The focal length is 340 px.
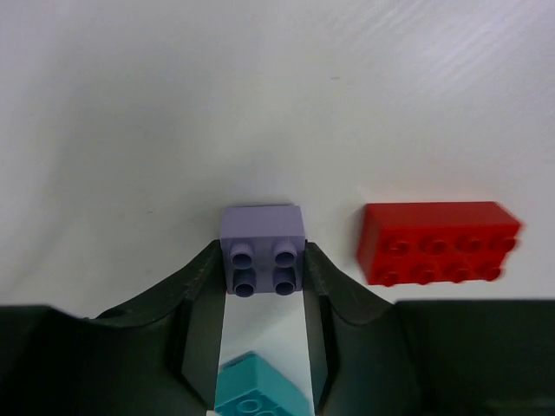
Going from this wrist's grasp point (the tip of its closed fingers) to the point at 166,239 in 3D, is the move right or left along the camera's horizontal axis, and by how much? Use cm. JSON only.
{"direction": "left", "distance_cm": 4.4}

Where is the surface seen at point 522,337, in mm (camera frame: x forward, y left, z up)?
(31, -22, -12)

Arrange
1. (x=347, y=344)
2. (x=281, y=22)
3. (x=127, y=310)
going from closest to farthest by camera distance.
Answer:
1. (x=347, y=344)
2. (x=127, y=310)
3. (x=281, y=22)

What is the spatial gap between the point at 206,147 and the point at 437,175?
9.8 cm

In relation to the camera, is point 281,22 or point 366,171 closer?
point 281,22

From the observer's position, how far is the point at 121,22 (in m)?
0.104

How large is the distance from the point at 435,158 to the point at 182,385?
0.125 meters

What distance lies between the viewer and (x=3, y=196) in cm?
13.0

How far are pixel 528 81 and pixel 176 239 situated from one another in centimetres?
15.5

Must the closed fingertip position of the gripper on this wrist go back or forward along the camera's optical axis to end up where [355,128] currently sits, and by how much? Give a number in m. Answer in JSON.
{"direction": "back", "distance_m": 0.018}

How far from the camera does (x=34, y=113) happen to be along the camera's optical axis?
0.115m

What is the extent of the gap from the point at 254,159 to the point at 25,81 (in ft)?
0.262

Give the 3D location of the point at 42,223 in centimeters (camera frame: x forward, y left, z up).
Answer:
(13.8, 9.8, -0.6)

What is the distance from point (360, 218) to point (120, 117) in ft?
0.347

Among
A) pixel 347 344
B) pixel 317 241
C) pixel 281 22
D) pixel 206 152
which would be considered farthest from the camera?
pixel 317 241

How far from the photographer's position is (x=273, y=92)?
0.120 meters

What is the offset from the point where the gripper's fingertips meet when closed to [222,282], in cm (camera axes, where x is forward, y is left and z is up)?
(-2.0, 1.5, -0.9)

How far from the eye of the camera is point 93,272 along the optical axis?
15.4 cm

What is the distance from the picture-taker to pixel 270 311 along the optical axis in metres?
0.180

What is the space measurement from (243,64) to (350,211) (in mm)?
76

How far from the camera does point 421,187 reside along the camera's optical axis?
148mm

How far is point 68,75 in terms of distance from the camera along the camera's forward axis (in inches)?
4.35

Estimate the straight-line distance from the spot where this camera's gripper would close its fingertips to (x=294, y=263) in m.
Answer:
0.023

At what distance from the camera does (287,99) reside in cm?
12.2

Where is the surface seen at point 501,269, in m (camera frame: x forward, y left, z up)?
(0.152, -0.099, -0.028)

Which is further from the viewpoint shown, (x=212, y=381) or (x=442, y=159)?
(x=442, y=159)

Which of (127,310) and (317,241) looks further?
(317,241)
